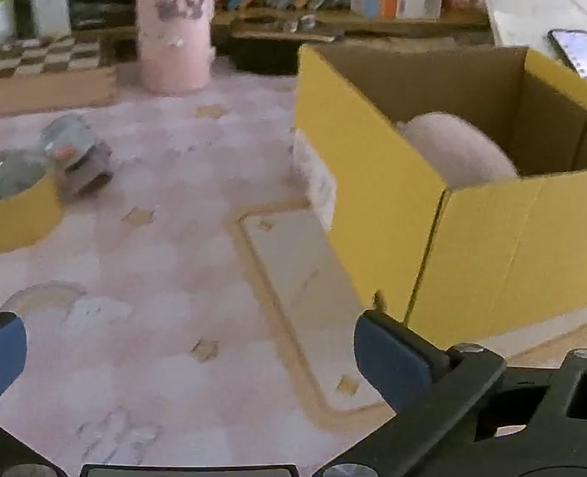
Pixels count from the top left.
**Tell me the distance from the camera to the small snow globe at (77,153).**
40.3 centimetres

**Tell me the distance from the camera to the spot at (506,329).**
34.2 centimetres

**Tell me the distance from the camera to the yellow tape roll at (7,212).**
35.1 centimetres

